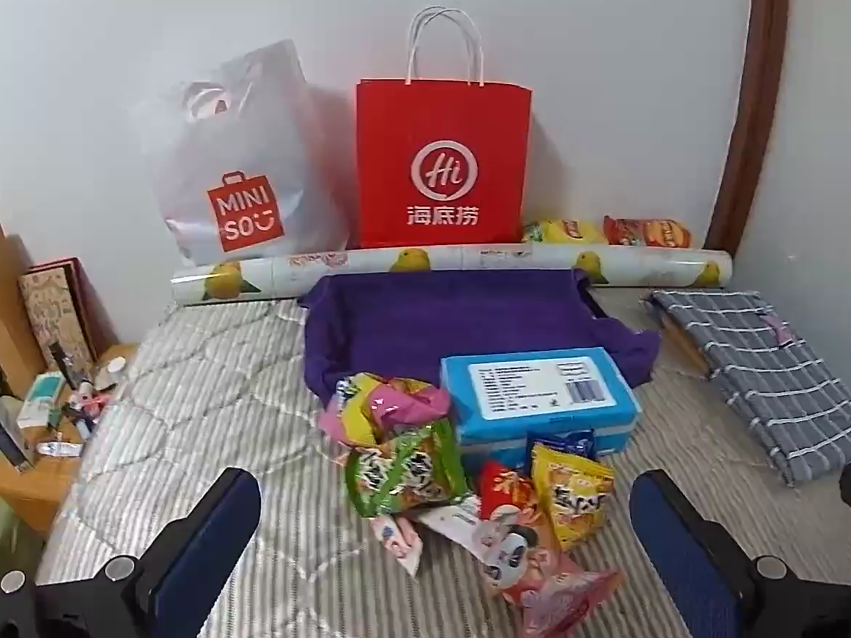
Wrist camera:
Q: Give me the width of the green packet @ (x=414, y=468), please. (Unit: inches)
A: 1.8 in
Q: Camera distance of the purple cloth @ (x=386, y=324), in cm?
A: 52.0 cm
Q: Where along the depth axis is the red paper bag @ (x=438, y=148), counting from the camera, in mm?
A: 531 mm
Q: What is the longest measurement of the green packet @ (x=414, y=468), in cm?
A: 7.6 cm
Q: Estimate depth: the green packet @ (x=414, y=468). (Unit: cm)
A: 27.3 cm
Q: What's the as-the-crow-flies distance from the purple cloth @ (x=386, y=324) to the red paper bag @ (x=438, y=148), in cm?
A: 23.6 cm
